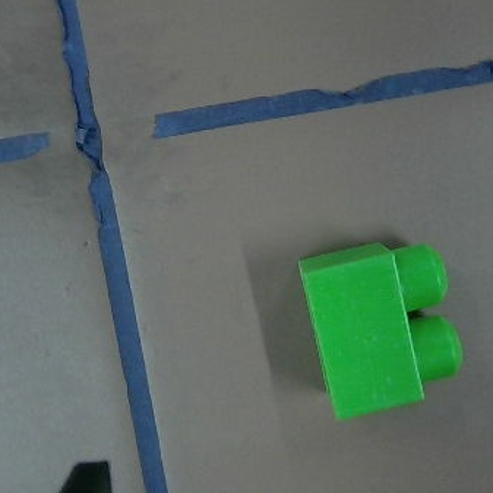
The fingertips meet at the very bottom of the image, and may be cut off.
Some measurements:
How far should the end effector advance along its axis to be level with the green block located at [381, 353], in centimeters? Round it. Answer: 11 cm
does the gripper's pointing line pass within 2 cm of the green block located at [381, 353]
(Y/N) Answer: N
